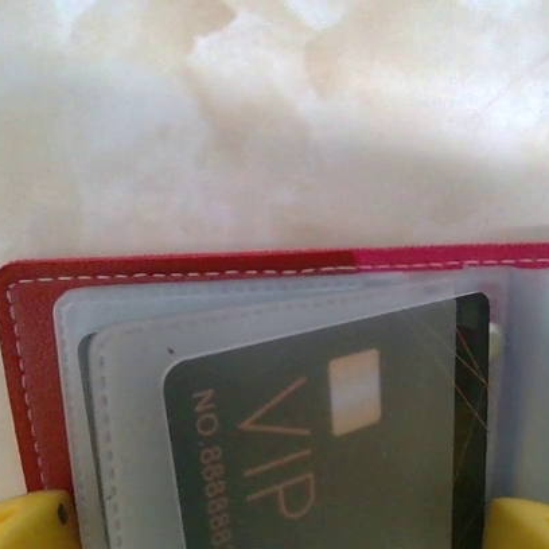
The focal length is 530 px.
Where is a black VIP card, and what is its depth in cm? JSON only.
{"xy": [324, 458], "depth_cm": 8.1}
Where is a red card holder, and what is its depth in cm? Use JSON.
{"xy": [28, 288], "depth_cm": 8.6}
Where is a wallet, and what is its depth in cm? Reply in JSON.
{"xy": [281, 433], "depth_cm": 7.8}
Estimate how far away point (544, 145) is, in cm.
8.4
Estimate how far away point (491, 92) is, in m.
0.08
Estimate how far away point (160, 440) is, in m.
0.07
